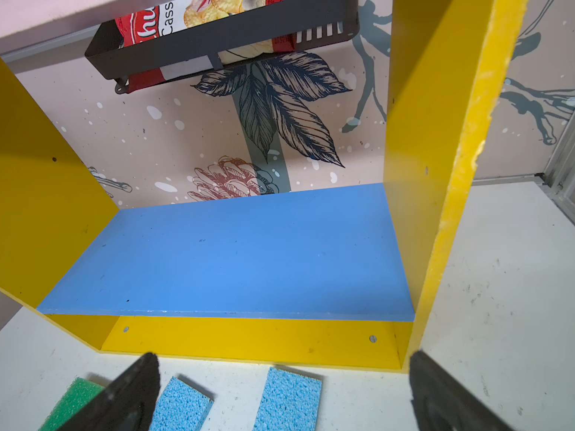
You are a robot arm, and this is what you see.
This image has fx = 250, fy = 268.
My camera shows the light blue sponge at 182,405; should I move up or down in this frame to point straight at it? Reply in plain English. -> In the camera picture, the vertical way to aim at the light blue sponge at 182,405 is down.
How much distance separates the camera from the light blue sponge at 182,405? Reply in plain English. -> In camera coordinates, the light blue sponge at 182,405 has a depth of 34.7 centimetres.
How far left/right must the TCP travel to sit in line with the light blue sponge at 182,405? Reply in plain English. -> Seen from the wrist camera, the light blue sponge at 182,405 is offset from the fingertips by 13.8 centimetres to the left.
